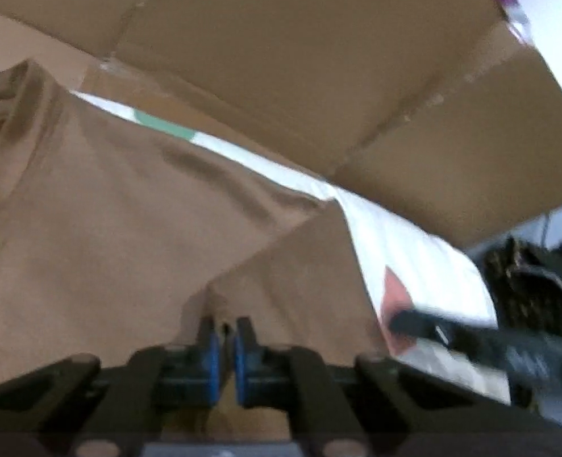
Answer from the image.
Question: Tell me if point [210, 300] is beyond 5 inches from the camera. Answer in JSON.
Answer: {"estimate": true}

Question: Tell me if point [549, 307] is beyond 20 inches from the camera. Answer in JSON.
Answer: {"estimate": false}

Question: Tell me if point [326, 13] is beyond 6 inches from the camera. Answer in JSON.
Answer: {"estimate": true}

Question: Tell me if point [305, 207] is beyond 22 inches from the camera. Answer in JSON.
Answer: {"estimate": false}

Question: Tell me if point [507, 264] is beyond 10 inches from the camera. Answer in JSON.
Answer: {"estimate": true}

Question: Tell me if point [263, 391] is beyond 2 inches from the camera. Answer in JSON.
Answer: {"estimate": true}

